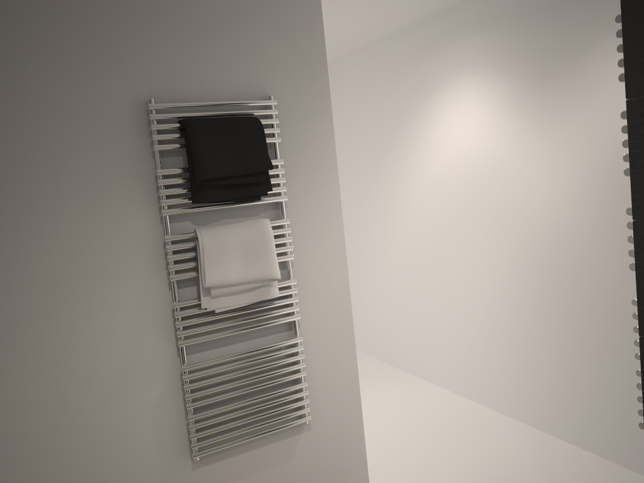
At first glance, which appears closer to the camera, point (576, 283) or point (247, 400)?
point (247, 400)

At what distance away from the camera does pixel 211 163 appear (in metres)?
1.88

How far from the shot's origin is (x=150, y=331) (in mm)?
1938

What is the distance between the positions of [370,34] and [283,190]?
2222 mm

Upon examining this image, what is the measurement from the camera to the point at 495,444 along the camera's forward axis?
10.2 ft

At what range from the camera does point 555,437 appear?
312cm

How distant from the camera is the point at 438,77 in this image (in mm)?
3590

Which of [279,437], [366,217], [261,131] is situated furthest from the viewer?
[366,217]

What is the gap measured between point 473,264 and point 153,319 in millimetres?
2217

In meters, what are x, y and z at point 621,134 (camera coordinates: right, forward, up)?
(1.37, 2.55, 0.41)

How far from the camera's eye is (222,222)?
205cm

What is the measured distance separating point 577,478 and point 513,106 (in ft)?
6.33

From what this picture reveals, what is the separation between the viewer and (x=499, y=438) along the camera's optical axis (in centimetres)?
317

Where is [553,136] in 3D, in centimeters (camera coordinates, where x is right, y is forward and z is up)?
(119, 288, 45)

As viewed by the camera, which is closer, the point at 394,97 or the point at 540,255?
the point at 540,255

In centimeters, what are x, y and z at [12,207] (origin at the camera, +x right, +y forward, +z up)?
(-96, 173, 5)

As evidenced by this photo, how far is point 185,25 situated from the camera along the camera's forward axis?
197 cm

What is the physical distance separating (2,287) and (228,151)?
0.83m

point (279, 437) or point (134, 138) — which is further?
point (279, 437)

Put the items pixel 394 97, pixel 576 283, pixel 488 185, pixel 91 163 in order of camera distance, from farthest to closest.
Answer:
pixel 394 97
pixel 488 185
pixel 576 283
pixel 91 163

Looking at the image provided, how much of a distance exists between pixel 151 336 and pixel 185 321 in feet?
0.42

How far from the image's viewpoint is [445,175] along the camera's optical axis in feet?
12.0

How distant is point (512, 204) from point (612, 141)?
698 mm
